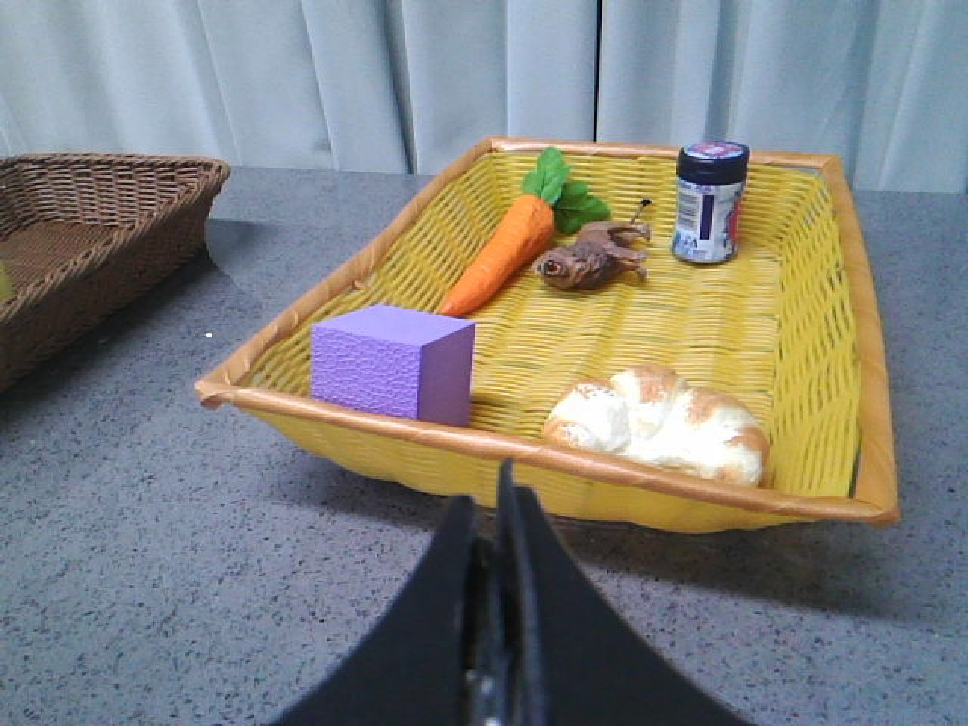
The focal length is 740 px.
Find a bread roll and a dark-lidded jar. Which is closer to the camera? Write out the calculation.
Bread roll: at (646, 416), depth: about 33.1 cm
Dark-lidded jar: at (711, 167), depth: about 50.9 cm
Depths: 33.1 < 50.9
Answer: bread roll
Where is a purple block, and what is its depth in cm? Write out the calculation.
Location: (384, 359)
Opposite edges: (312, 348), (469, 372)
Size in the image = sqrt((469 - 312)^2 + (372 - 348)^2) = 159 px
True size: about 7.8 cm
Depth = focal length * true size / size in the image = 740 * 7.8 / 159 = 36.3 cm
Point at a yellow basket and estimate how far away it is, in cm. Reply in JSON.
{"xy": [775, 325], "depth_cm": 47.7}
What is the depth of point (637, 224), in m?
0.552
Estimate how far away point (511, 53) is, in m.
0.685
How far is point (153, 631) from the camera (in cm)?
31.8
